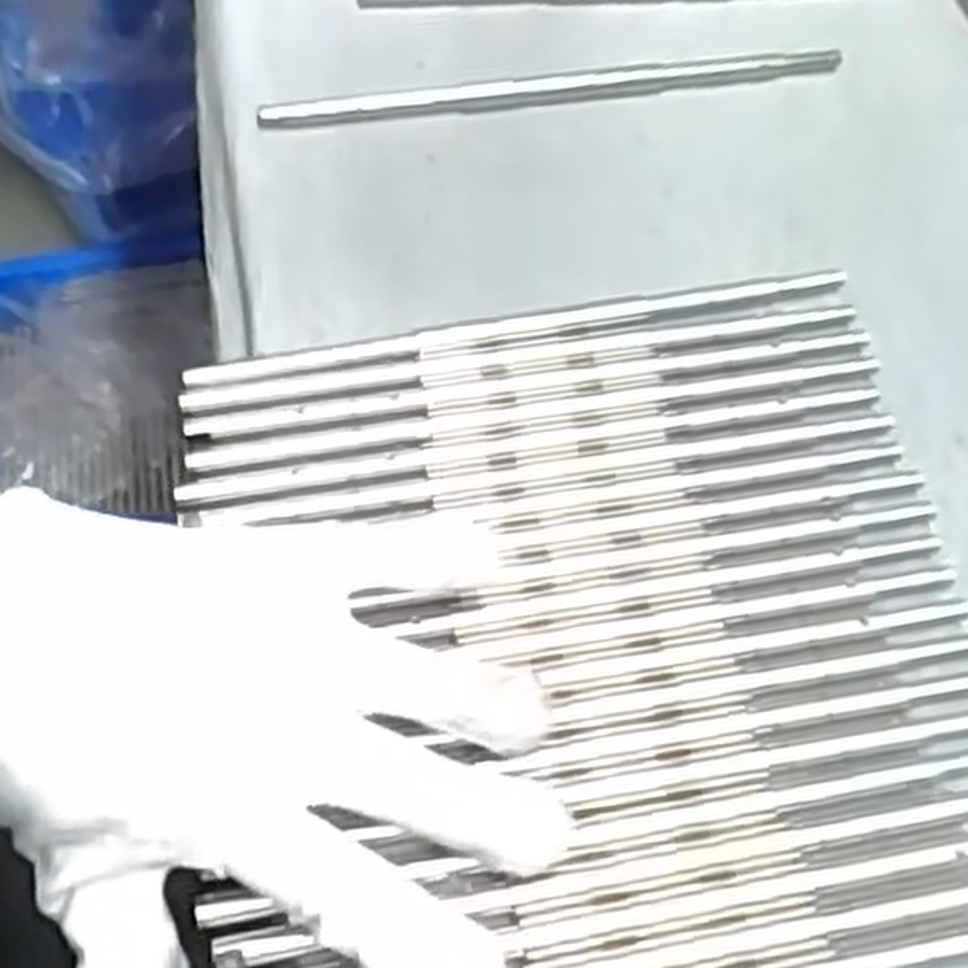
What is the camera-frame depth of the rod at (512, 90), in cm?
44.2
